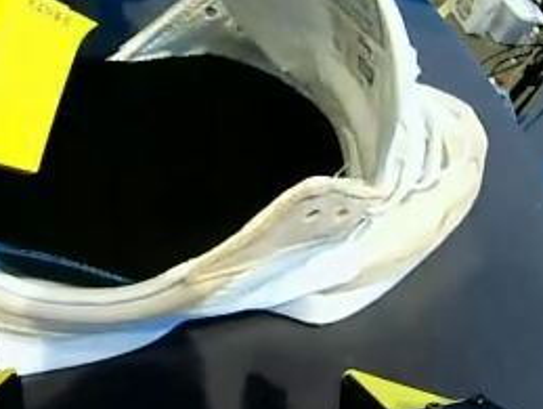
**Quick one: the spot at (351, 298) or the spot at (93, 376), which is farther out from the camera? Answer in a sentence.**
The spot at (351, 298) lies farther out.

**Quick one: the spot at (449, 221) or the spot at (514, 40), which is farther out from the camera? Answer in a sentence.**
The spot at (514, 40) lies farther out.

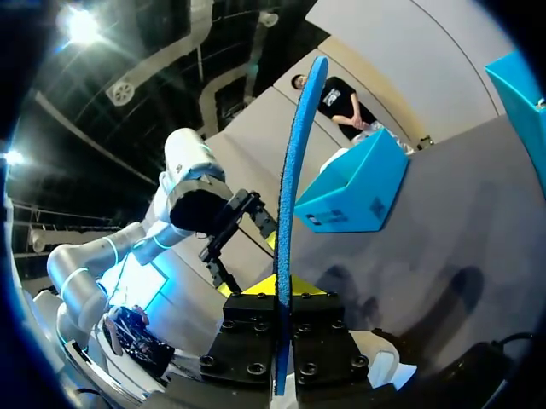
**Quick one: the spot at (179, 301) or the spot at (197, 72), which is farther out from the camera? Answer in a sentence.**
The spot at (197, 72) lies farther out.

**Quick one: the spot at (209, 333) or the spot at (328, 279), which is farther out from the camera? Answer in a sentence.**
The spot at (209, 333) lies farther out.

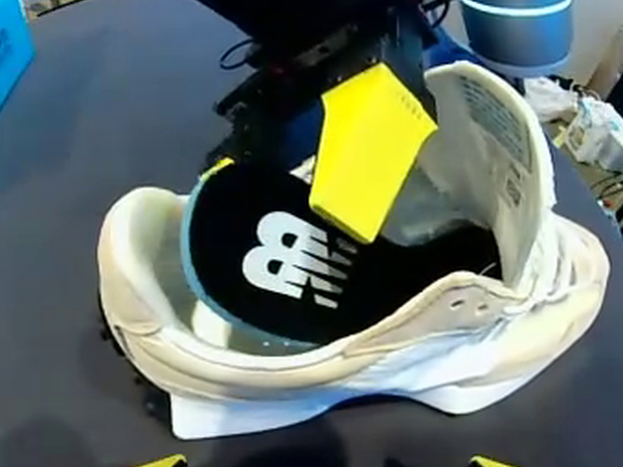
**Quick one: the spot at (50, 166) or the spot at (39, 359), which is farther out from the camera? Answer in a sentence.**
The spot at (50, 166) lies farther out.

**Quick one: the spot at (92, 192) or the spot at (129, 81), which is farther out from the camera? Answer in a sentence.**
The spot at (129, 81) lies farther out.

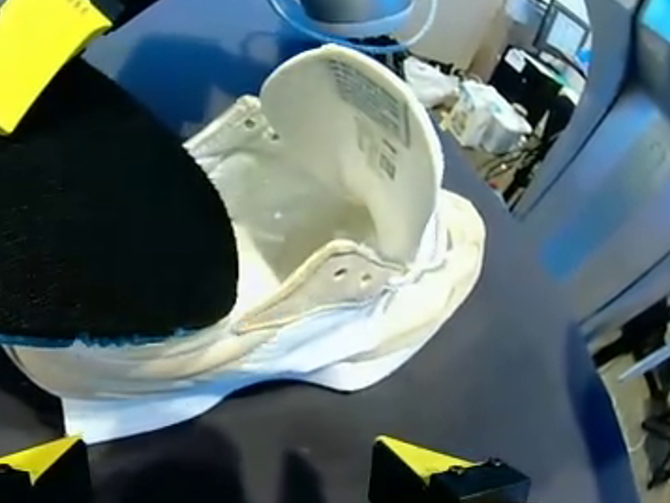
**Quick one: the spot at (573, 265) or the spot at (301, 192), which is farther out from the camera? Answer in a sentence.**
The spot at (573, 265) lies farther out.

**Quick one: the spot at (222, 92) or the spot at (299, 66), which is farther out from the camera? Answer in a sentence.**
The spot at (222, 92) lies farther out.

